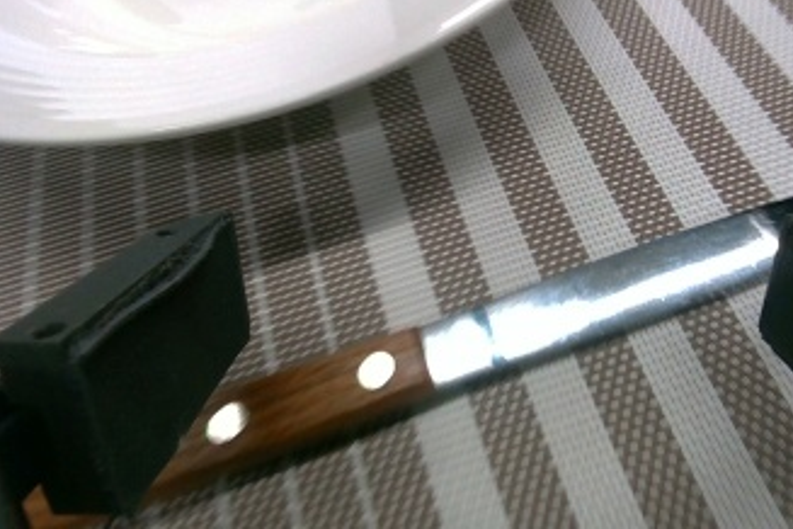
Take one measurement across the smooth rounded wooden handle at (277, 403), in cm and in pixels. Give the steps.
True size ≈ 1.4 cm
Endpoints: (268, 376), (294, 449)
Size in pixels = sqrt((294 - 268)^2 + (449 - 376)^2) = 77 px
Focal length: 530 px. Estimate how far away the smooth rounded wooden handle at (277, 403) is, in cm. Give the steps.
Distance from the camera = focal length * true size / size in pixels = 530 * 1.4 / 77 = 9.6 cm
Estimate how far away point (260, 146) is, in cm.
13.3
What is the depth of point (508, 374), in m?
0.10
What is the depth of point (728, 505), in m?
0.09
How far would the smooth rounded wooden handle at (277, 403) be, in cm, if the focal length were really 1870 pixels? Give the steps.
Distance from the camera = focal length * true size / size in pixels = 1870 * 1.4 / 77 = 34.0 cm
